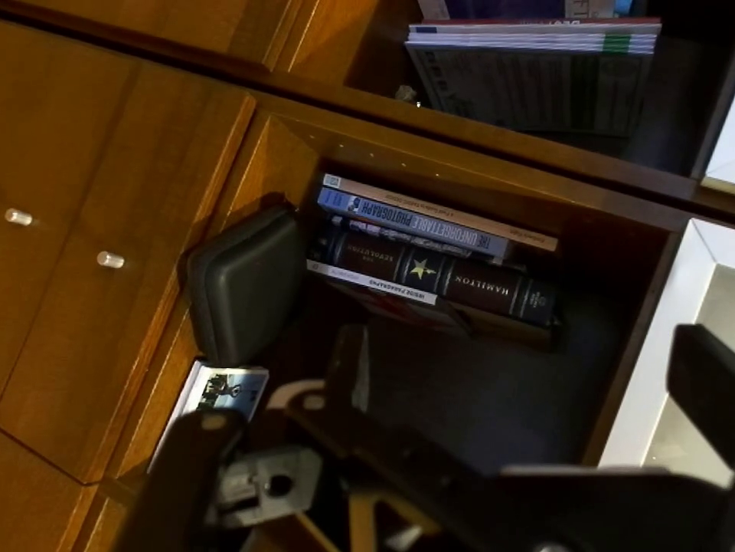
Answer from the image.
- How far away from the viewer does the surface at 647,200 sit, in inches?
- approx. 15.0 inches
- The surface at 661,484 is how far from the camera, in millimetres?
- approx. 89 millimetres
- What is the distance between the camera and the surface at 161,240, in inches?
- approx. 18.8 inches
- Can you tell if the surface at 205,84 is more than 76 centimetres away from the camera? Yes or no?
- no
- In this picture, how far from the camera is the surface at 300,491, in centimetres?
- approx. 11.8 centimetres
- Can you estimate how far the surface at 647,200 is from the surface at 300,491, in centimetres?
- approx. 35.0 centimetres
